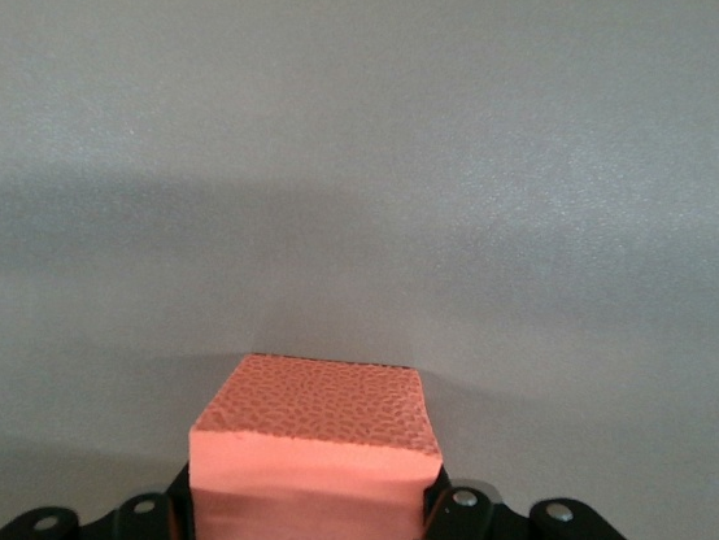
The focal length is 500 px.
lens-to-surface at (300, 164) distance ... 0.167 m
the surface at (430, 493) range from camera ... 0.120 m
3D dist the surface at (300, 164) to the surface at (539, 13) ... 0.092 m
